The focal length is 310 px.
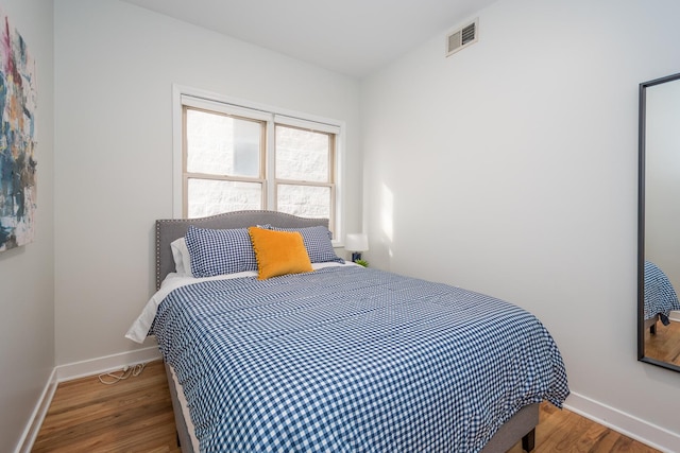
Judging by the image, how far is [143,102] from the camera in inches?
95.2

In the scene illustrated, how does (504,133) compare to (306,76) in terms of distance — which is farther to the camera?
(306,76)

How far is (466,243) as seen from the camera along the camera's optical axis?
2555 millimetres

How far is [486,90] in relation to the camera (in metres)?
2.40

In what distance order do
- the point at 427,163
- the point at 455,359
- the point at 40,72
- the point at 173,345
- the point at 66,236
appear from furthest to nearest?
the point at 427,163
the point at 66,236
the point at 40,72
the point at 173,345
the point at 455,359

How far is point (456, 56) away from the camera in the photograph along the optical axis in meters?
2.61

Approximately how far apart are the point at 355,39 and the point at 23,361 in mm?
3159

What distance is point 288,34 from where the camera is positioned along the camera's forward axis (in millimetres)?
2742

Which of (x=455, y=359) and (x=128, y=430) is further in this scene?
(x=128, y=430)

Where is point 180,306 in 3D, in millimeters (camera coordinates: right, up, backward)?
(-811, -404, -1587)

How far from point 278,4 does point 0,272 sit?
2339mm

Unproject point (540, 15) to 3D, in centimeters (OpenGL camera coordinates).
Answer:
(133, 140, -207)

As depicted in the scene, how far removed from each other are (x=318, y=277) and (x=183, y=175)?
1.51 meters

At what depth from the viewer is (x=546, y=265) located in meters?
2.06

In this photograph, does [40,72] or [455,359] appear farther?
[40,72]

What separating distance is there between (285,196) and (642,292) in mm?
2768

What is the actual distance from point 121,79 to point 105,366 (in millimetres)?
2147

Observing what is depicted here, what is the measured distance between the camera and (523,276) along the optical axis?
7.18 feet

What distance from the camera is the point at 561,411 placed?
1914mm

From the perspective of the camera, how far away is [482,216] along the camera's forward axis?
2.43 m

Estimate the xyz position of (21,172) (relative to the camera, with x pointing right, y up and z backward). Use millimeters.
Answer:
(-1453, 247, -1430)

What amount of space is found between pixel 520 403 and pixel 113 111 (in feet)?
10.1

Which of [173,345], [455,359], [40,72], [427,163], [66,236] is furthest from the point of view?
[427,163]
